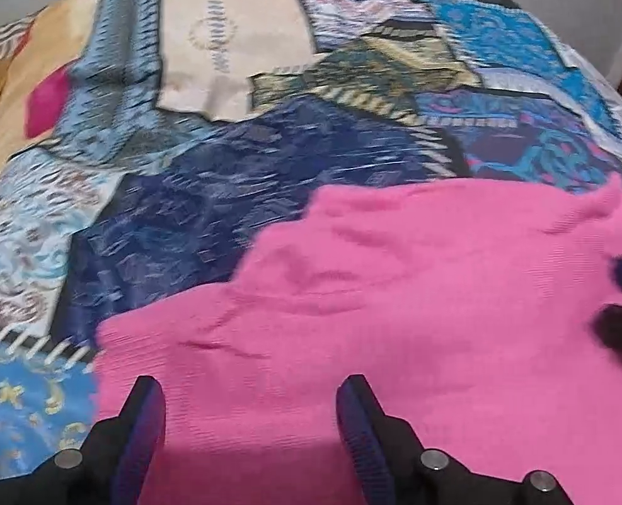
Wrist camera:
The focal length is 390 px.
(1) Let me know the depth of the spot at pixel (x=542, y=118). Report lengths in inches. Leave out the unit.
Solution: 10.9
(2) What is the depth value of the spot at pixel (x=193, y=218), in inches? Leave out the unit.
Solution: 7.9
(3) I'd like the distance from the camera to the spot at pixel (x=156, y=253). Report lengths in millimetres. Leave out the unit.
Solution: 188
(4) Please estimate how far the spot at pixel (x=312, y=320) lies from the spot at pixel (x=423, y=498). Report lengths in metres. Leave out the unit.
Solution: 0.071
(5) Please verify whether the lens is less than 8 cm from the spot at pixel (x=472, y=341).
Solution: no
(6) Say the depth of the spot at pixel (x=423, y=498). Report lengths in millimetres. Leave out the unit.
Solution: 67
